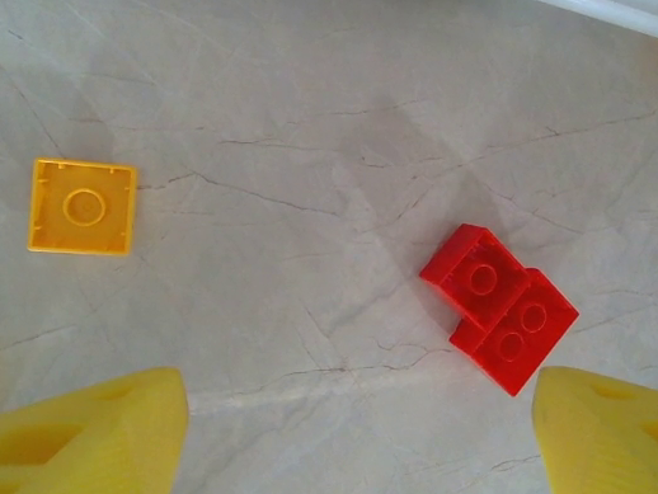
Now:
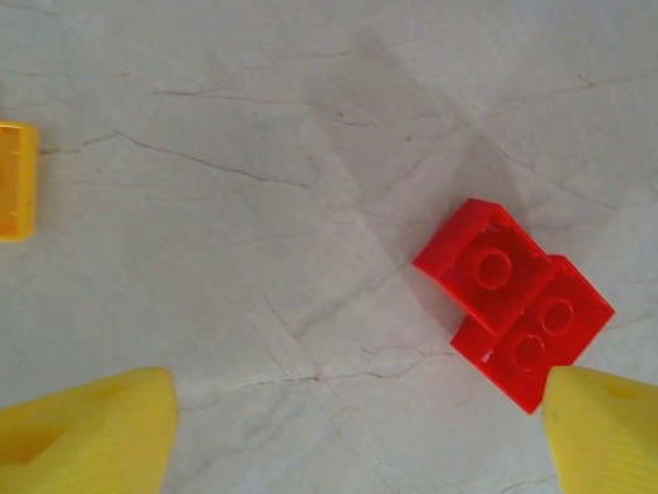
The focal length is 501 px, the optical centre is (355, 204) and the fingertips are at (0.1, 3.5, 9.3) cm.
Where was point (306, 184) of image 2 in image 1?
[336, 213]
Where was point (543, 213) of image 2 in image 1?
[521, 236]
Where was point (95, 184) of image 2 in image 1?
[176, 212]
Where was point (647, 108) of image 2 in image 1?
[602, 152]
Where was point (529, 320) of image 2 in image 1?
[511, 320]
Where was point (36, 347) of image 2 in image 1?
[125, 340]
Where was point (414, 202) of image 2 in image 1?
[419, 227]
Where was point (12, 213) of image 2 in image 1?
[121, 234]
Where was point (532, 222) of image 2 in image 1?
[513, 243]
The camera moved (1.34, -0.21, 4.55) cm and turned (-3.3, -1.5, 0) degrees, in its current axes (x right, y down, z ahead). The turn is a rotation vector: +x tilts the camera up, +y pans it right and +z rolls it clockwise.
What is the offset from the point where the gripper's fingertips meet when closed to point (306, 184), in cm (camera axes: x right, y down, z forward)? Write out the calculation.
In image 1: (336, 213)
Lens distortion: small
Corrected for the turn = (336, 213) rotated by (3.3, 1.5, 0) degrees = (349, 184)
Parallax in x = 349 − 306 = 43 px
Pixels from centre = 349 − 355 = -6 px
Depth = (focal length × move right − pixels from centre × move ahead) ÷ parallax = (501 × 1.34 − (-6) × 4.55) ÷ 43 = (671.34 − (-27.3)) ÷ 43 = 698.64 ÷ 43 = 16.2 cm
Right of the camera = (x − centre x) × depth ÷ focal length = (306 − 355) × 16.2 ÷ 501 = -1.6 cm
Down from the camera = (y − centre y) × depth ÷ focal length = (184 − 204) × 16.2 ÷ 501 = -0.6 cm
From the fingertips = (right, down, depth) − fingertips = (-1.6, -0.6, 16.2) − (0.1, 3.5, 9.3) = (-1.7, -4.1, 6.9) cm
Between the fingers? no
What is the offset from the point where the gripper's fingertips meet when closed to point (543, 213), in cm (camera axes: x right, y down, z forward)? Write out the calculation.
In image 1: (521, 236)
Lens distortion: small
Corrected for the turn = (521, 236) rotated by (3.3, 1.5, 0) degrees = (535, 207)
Parallax in x = 535 − 543 = -8 px, too small to triangulate
Depth ≈ 18.9 cm
Right of the camera = (x − centre x) × depth ÷ focal length = (543 − 355) × 18.9 ÷ 501 = 7.1 cm
Down from the camera = (y − centre y) × depth ÷ focal length = (213 − 204) × 18.9 ÷ 501 = 0.3 cm
From the fingertips = (right, down, depth) − fingertips = (7.1, 0.3, 18.9) − (0.1, 3.5, 9.3) = (7.0, -3.2, 9.6) cm
Between the fingers? no
